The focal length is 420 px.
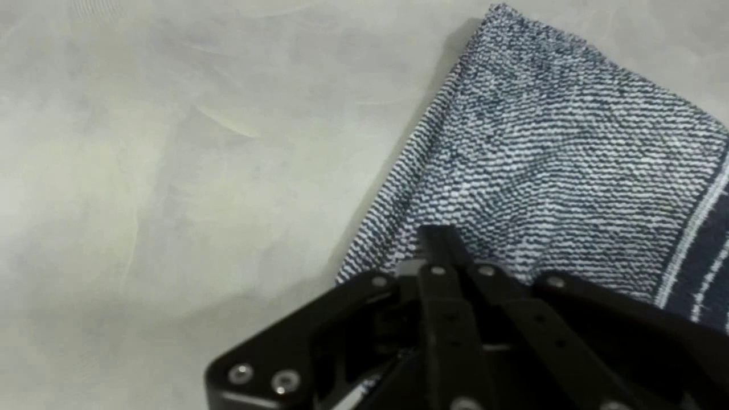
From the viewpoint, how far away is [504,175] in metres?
0.18

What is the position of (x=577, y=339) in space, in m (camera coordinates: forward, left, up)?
(0.090, -0.046, -0.028)

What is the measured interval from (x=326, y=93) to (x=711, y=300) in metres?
0.21

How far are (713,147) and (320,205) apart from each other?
0.19 meters

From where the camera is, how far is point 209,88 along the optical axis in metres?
0.19

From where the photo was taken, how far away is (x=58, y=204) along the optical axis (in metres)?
0.17

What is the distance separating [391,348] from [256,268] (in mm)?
80

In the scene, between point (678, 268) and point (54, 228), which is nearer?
point (54, 228)

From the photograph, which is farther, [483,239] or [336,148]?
[336,148]

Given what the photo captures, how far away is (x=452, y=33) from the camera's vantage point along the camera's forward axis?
23.2 cm

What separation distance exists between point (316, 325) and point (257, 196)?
10.1 cm

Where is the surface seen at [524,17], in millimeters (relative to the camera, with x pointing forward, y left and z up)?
(208, -79, 94)

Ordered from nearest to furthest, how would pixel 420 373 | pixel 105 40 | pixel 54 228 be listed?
pixel 420 373, pixel 54 228, pixel 105 40

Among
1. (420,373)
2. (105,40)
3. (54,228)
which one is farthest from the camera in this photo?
(105,40)

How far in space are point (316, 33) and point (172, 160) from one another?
9.6 centimetres

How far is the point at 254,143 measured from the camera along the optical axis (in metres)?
0.19

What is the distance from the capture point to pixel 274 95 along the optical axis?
0.658ft

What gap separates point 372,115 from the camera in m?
0.21

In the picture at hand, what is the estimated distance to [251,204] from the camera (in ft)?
0.61

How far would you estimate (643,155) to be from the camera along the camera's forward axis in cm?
19.9

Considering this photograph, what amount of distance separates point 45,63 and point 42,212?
66 millimetres

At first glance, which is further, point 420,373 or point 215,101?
point 215,101

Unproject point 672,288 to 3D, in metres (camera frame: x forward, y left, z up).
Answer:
(0.195, -0.144, -0.038)
